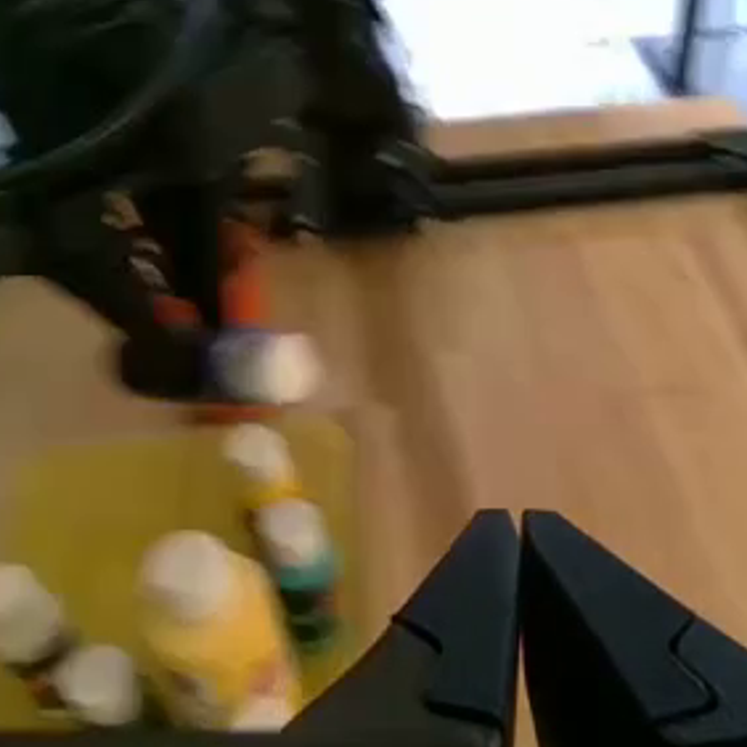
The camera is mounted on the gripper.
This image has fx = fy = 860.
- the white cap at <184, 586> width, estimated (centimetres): 3.5
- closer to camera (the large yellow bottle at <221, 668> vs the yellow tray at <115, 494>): large yellow bottle
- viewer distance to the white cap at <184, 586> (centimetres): 31.3
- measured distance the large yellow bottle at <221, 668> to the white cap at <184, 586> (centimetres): 4.3
